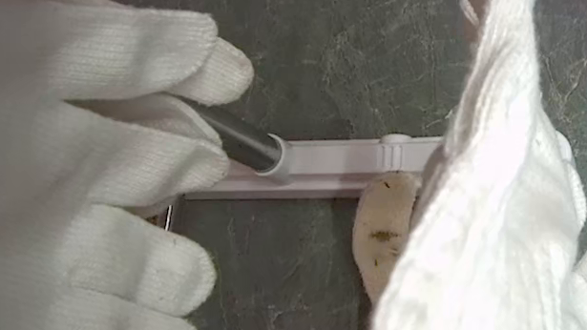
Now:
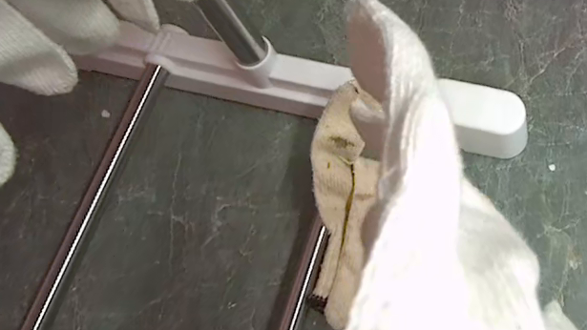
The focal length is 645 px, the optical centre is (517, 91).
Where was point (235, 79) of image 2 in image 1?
[255, 182]
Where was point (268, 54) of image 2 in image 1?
[282, 152]
